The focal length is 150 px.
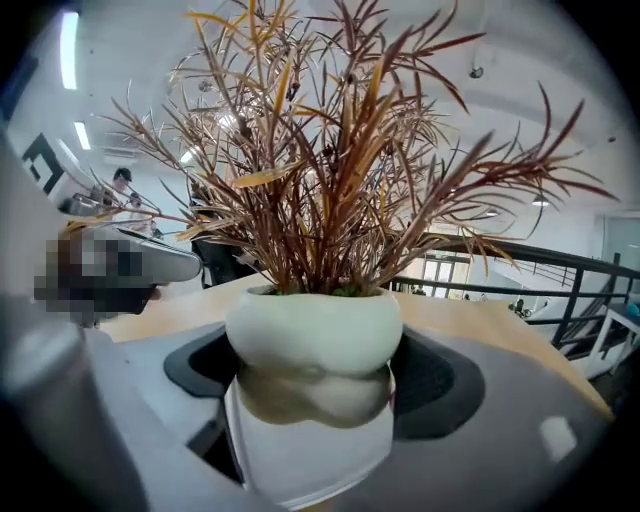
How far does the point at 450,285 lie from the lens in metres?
0.594

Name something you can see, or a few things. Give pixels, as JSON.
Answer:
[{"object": "white pot", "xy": [311, 336]}]
